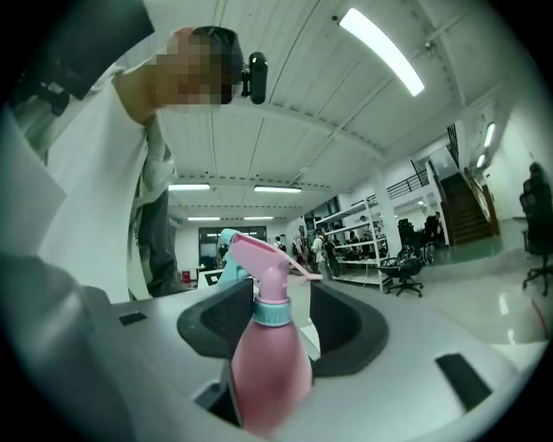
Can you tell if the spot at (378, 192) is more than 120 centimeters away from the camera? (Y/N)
Y

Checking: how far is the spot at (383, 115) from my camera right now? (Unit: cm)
Somewhere near 145.4 centimeters.

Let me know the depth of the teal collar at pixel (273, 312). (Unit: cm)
That's 7.8 centimeters.

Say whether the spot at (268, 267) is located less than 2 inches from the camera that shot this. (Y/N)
N

